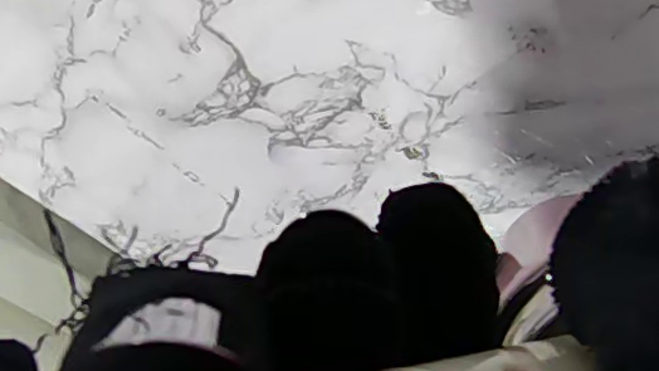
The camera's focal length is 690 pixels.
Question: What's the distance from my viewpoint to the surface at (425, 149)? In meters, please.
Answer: approx. 0.37 m

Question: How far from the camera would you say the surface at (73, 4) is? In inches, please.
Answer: approx. 13 in

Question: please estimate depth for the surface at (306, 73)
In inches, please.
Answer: approx. 13 in

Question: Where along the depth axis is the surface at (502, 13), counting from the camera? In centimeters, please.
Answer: approx. 29 cm

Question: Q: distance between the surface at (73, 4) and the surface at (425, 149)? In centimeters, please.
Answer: approx. 19 cm

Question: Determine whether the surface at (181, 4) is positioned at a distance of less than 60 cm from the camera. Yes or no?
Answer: yes

